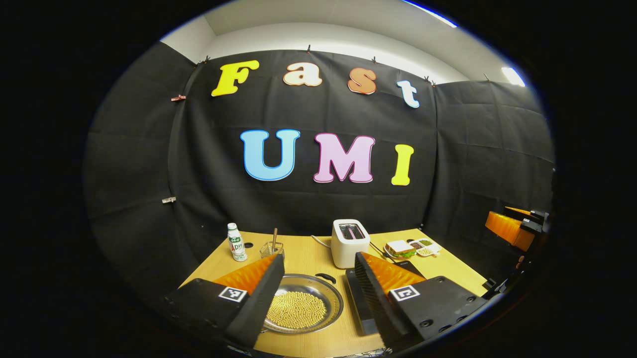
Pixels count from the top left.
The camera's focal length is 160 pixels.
Input: What distance is the wooden tabletop at (304, 256) from the camera at?
1: 15 cm 2: 66 cm 3: 31 cm
Output: 2
Input: What depth would a depth sensor at the camera report for the sandwich at (399, 248)?
1: 29 cm 2: 14 cm 3: 7 cm 4: 59 cm
Output: 4
Input: Work out how far the small white bottle at (236, 242) is from the camera's viewpoint.
1: 258 cm 2: 567 cm 3: 117 cm 4: 53 cm
Output: 4
